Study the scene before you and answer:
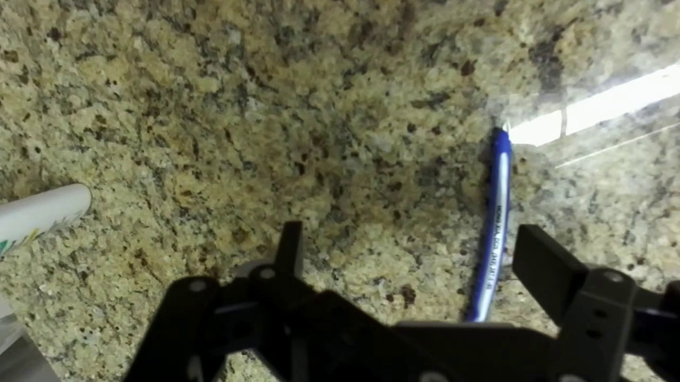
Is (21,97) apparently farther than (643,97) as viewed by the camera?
Yes

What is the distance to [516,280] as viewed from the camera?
0.21 meters

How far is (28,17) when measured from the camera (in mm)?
226

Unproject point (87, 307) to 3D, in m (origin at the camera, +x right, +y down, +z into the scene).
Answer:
(-0.186, 0.084, 0.288)

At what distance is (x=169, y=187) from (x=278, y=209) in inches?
2.80

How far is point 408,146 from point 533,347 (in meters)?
0.13

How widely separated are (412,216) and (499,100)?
0.236ft

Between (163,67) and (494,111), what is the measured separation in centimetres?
17.7

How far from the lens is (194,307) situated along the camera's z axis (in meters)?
0.10

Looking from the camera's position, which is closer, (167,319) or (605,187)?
(167,319)

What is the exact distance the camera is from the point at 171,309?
3.84 inches

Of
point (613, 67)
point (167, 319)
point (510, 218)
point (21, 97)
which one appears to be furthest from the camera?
point (21, 97)

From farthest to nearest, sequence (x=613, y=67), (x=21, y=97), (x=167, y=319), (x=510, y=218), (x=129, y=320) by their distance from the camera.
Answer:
(x=129, y=320), (x=21, y=97), (x=510, y=218), (x=613, y=67), (x=167, y=319)

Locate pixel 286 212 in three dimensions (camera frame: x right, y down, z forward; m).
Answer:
(-0.031, 0.011, 0.228)

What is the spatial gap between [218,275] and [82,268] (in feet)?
0.35

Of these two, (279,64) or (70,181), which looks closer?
(279,64)

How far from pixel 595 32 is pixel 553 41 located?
0.02 meters

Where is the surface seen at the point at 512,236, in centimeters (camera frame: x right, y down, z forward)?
(9.0, 2.3, 20.3)

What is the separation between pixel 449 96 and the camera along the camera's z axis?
18.8cm

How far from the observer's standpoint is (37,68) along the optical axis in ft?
0.77

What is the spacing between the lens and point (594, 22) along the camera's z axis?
0.17m

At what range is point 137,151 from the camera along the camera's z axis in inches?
9.34

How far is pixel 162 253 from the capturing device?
25.7 centimetres
